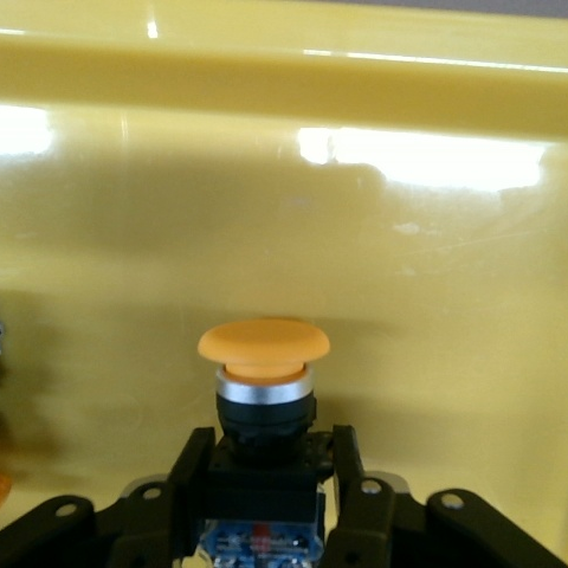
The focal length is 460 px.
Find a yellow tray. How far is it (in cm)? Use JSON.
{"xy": [438, 186], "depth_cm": 14.7}
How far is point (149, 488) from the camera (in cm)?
11.8
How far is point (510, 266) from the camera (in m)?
0.152
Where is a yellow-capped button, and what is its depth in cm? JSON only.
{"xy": [262, 352], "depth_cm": 12.9}
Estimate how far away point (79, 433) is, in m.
0.171
